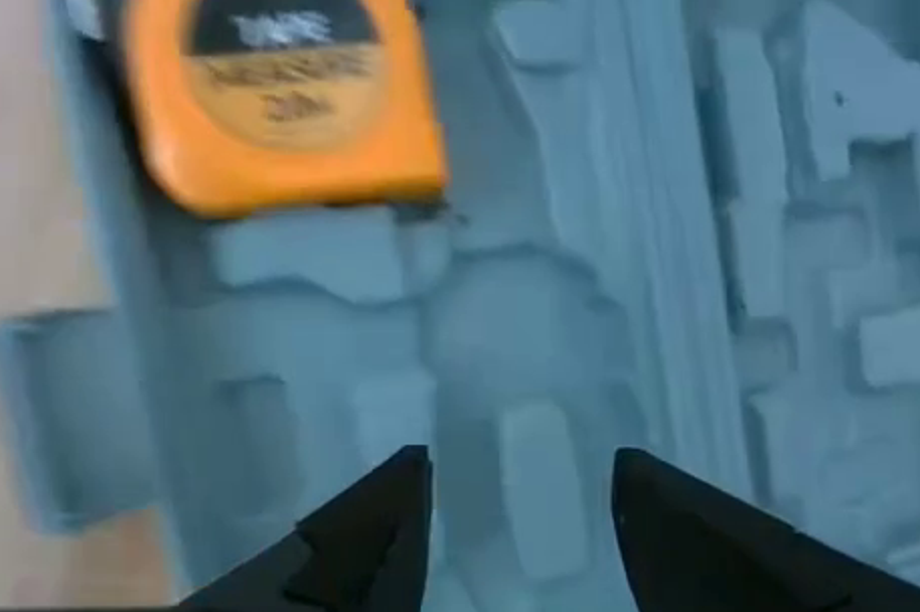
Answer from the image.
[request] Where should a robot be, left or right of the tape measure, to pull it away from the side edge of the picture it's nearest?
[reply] right
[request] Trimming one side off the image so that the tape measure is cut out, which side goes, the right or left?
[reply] left
